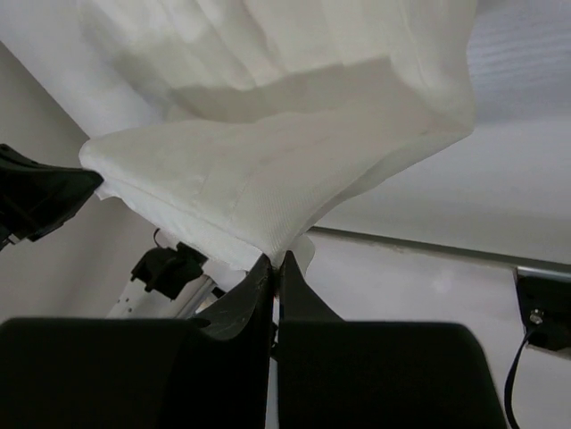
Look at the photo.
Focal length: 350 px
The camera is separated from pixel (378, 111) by 23.2 centimetres.
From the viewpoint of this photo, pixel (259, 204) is 16.1 centimetres away.
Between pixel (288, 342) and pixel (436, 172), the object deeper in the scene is pixel (436, 172).
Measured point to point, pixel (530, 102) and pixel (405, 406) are 22.0 centimetres apart.
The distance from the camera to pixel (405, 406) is 2.9 centimetres.
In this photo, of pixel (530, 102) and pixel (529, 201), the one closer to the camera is pixel (530, 102).
